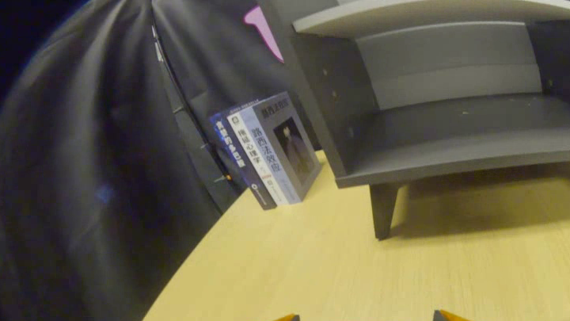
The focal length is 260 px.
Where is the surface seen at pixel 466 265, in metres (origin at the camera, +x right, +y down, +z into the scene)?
(0.200, 0.129, 0.215)

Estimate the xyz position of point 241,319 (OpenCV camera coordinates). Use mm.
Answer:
(-80, 243, 300)

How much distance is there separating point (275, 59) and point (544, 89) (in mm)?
651

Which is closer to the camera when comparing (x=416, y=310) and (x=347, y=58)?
(x=416, y=310)

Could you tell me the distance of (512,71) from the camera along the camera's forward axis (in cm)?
34.3

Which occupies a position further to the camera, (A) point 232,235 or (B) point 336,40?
(A) point 232,235

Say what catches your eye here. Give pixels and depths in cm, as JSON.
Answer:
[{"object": "grey cabinet", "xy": [439, 82], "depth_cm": 42.4}, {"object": "wooden table", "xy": [526, 273], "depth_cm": 15.7}]

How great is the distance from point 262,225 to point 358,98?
34.9 cm

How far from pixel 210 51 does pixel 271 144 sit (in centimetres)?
47.0

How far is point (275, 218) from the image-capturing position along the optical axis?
1.790ft

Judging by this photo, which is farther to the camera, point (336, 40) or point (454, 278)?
point (336, 40)

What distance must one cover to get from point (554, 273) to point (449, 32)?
19.36 inches

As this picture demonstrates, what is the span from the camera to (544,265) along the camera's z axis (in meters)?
0.150

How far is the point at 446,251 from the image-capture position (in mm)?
250

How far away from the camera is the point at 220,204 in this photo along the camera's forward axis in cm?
92.7

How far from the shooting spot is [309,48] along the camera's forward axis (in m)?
0.263

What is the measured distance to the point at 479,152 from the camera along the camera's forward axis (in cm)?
20.0

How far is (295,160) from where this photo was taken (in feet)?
1.958
